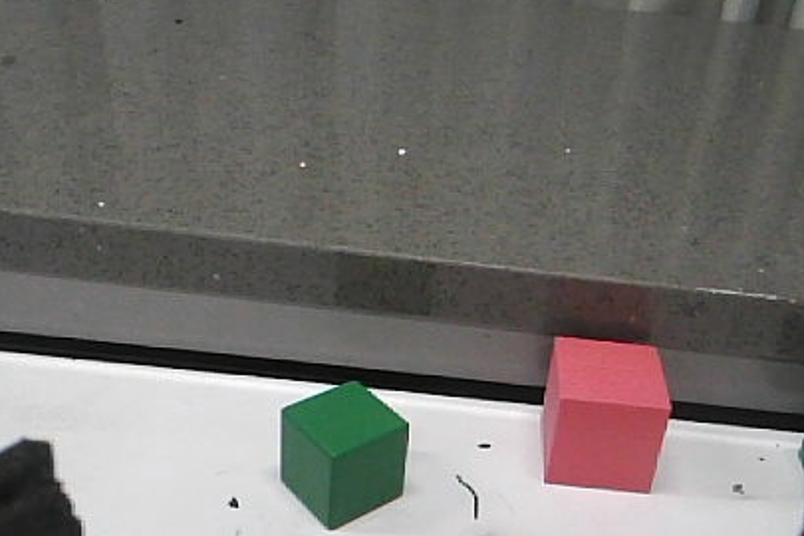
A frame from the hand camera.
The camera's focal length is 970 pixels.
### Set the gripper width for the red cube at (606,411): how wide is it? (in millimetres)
65

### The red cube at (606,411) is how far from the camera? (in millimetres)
511

